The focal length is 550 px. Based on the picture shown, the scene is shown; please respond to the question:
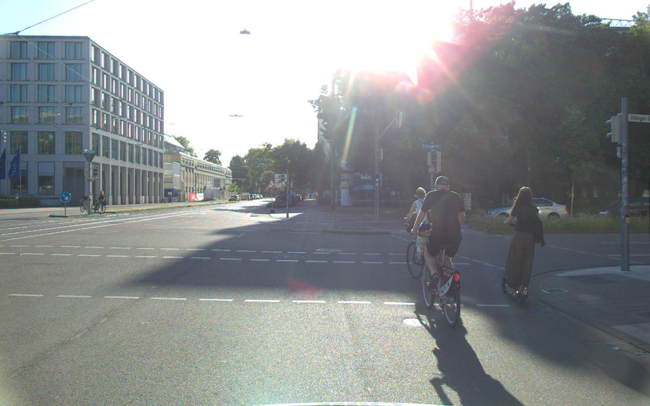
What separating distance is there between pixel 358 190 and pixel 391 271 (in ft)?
218

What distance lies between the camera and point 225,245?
16.2 metres

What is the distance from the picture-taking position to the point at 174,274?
10.5m

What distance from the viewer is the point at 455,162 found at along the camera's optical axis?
4356 centimetres

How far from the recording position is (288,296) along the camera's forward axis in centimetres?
847

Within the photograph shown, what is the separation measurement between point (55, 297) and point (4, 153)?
7441 cm

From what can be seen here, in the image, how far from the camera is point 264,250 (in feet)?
49.9

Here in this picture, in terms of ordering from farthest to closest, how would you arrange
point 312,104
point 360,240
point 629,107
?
point 312,104
point 360,240
point 629,107

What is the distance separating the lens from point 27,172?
7761 cm

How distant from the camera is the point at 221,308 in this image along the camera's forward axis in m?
7.56

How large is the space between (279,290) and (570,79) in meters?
37.5

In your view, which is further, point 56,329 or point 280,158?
point 280,158

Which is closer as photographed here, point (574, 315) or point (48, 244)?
point (574, 315)

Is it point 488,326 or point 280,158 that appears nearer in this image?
point 488,326

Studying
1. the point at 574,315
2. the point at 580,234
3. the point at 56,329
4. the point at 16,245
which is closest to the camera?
the point at 56,329

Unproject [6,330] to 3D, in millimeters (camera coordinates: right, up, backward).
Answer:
(-3573, -1381, -6039)

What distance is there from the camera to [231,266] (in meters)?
11.9

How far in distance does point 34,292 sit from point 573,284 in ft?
29.5

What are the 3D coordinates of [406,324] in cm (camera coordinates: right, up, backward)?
(96, -151, -693)

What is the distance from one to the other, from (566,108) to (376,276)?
33929 millimetres

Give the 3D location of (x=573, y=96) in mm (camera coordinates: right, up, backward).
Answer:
(18578, 7466, -41652)

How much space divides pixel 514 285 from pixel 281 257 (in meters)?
6.45

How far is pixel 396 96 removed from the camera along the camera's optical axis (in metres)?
44.9
